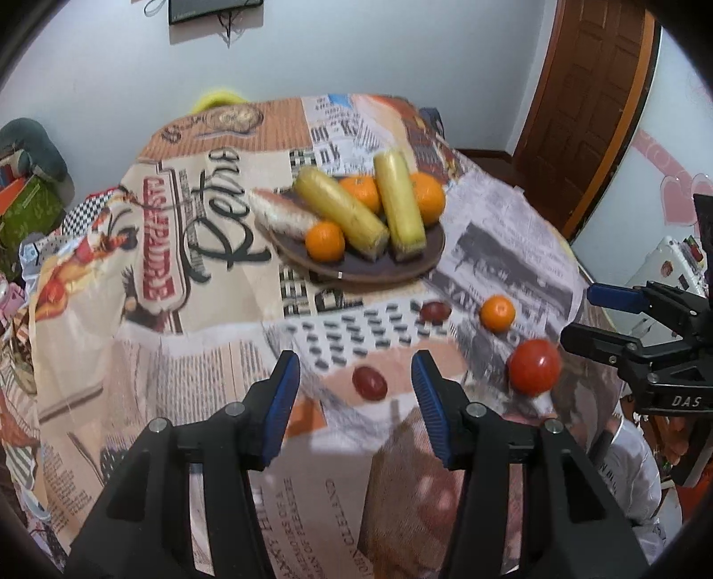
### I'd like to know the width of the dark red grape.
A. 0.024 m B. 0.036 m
A. 0.024 m

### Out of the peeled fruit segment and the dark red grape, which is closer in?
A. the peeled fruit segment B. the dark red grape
B. the dark red grape

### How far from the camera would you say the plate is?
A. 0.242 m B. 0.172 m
A. 0.242 m

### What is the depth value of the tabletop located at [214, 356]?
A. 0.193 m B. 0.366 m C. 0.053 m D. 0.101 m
A. 0.193 m

